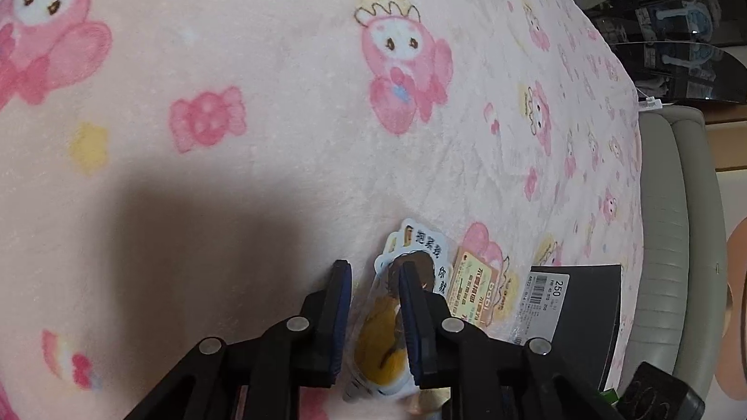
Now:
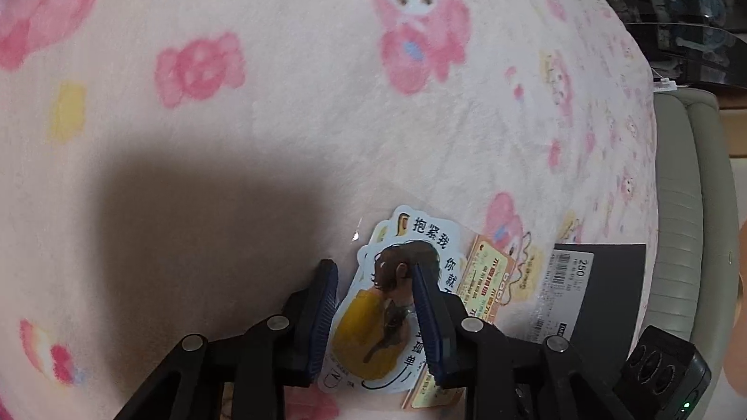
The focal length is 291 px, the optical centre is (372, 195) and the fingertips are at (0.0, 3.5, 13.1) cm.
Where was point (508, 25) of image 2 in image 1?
[489, 61]
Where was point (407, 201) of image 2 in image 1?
[393, 233]
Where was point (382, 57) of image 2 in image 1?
[371, 102]
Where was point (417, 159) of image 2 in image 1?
[403, 195]
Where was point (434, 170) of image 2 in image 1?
[416, 205]
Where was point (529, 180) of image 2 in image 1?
[504, 209]
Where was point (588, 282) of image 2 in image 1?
[564, 302]
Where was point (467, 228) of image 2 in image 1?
[445, 253]
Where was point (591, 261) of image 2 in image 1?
[567, 282]
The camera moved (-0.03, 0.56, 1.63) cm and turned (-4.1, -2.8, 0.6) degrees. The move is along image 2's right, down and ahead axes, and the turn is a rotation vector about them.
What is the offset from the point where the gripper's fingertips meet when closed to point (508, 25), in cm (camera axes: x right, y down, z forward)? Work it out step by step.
Same point in image 1: (489, 61)
Lens distortion: too large to triangulate
Estimated depth ~ 17.9 cm
Right of the camera ~ 10.6 cm
Down from the camera ~ -13.3 cm
Offset = (right, down, depth) - fingertips = (10.6, -13.3, 17.9) - (0.0, 3.5, 13.1) = (10.6, -16.8, 4.8) cm
Between the fingers? no
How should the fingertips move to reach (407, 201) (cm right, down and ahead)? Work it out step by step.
Same point in image 1: (393, 233)
Lens distortion: small
Corrected for the turn = (393, 233) rotated by (4.1, 2.8, -0.6) degrees = (407, 212)
Disparity in y = 212 - 201 = 11 px
Pixels from centre = 212 - 195 = 17 px
Depth = (focal length * move down - pixels from centre * move ahead) / disparity = (291 * 0.56 - 17 * 1.63) / 11 = (162.96 - 27.71) / 11 = 135.25 / 11 = 12.3 cm
Right of the camera = (x - centre x) * depth / focal length = (407 - 372) * 12.3 / 291 = 1.5 cm
Down from the camera = (y - centre y) * depth / focal length = (201 - 195) * 12.3 / 291 = 0.3 cm
Offset = (right, down, depth) - fingertips = (1.5, 0.3, 12.3) - (0.0, 3.5, 13.1) = (1.5, -3.2, -0.8) cm
Between the fingers? no
